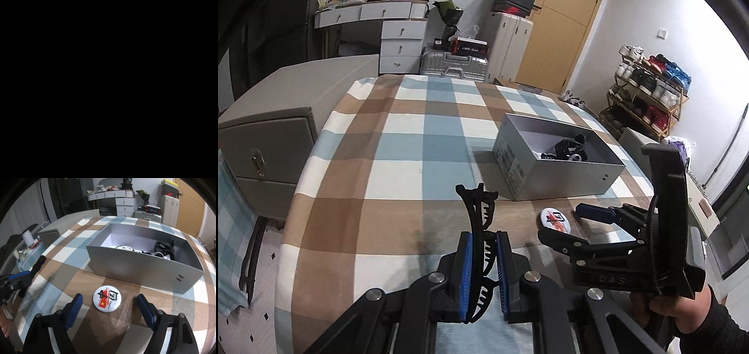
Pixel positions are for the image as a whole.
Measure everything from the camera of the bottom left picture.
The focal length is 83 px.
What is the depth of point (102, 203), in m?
1.552
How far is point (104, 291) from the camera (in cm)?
12.5
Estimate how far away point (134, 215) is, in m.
1.076
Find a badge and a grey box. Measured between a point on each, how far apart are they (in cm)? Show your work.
Badge: at (107, 298), depth ~ 11.8 cm
Grey box: at (148, 271), depth ~ 10.4 cm
Difference in the image plane ~ 6.9 cm
Depth difference = 11.8 - 10.4 = 1.4 cm
Total distance = sqrt(difference in the image plane**2 + depth difference**2) = sqrt(6.9**2 + 1.4**2) = 7.0 cm
